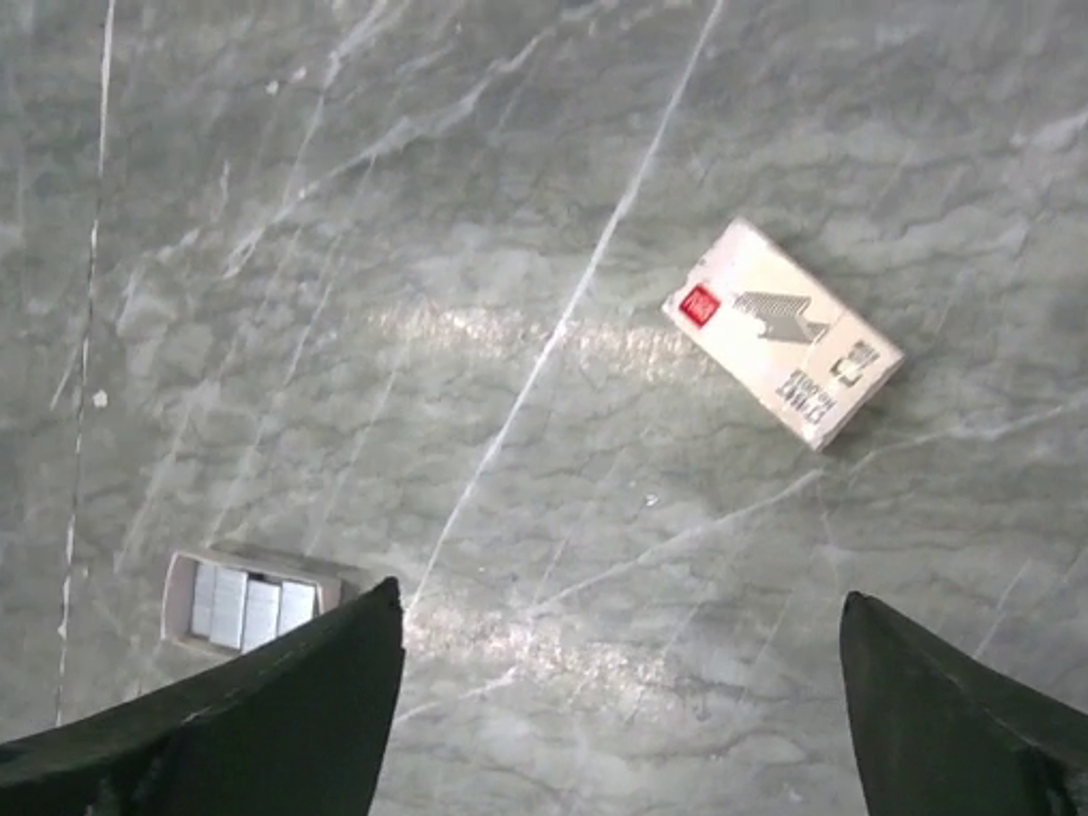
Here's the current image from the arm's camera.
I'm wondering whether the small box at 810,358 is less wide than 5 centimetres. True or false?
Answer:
True.
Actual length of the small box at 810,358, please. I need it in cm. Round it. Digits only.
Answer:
5
